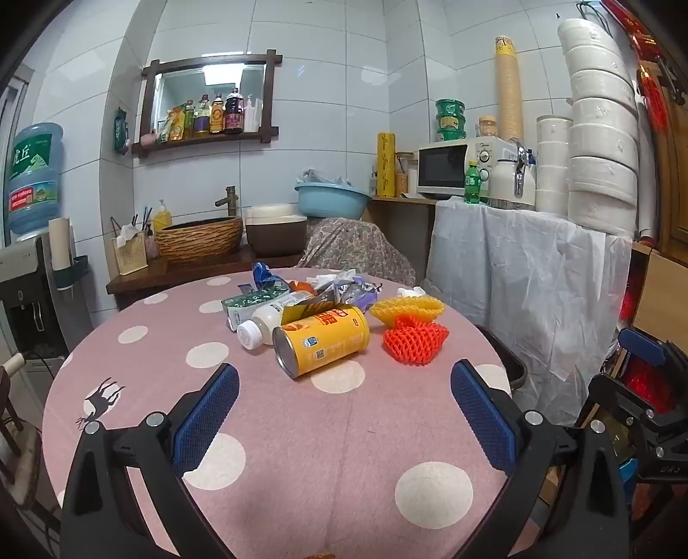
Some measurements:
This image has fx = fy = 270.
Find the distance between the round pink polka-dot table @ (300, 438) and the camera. 0.227 m
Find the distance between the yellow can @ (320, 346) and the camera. 0.307 m
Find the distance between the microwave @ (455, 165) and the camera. 0.935 m
